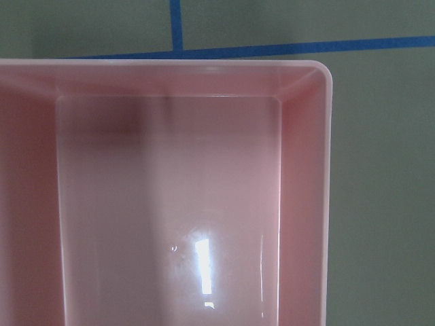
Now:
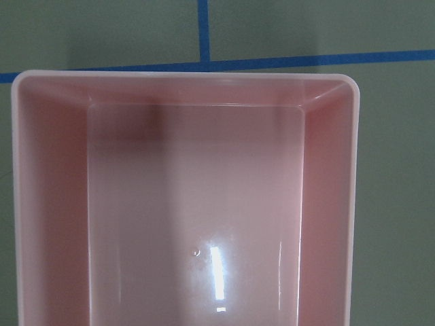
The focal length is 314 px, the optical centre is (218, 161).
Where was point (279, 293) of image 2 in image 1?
[259, 287]
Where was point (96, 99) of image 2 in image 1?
[63, 91]
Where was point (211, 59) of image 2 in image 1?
[185, 48]
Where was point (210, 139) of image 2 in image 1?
[185, 131]
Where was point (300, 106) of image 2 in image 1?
[276, 96]
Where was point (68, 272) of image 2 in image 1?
[38, 272]
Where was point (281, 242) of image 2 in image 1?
[259, 236]
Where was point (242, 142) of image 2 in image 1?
[219, 134]
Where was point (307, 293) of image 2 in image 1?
[286, 286]
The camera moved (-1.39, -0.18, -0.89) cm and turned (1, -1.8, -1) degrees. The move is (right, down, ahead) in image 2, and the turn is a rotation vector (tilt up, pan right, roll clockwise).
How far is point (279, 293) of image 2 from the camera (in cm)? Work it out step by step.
In image 1: (259, 287)
Lens distortion: small
Corrected for the turn = (259, 287) rotated by (-1, 1.8, 1) degrees = (267, 295)
Shift in x = 267 - 279 = -12 px
Pixels from centre = 267 - 218 = 49 px
Depth = (focal length * move right - pixels from centre * move ahead) / shift = (314 * (-1.39) - 49 * (-0.89)) / (-12) = (-436.46 - (-43.61)) / (-12) = -392.85 / (-12) = 32.7 cm
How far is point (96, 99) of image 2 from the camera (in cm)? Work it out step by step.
In image 1: (63, 91)
Lens distortion: small
Corrected for the turn = (63, 91) rotated by (-1, 1.8, 1) degrees = (77, 95)
Shift in x = 77 - 96 = -19 px
Pixels from centre = 77 - 218 = -141 px
Depth = (focal length * move right - pixels from centre * move ahead) / shift = (314 * (-1.39) - (-141) * (-0.89)) / (-19) = (-436.46 - 125.49) / (-19) = -561.95 / (-19) = 29.6 cm
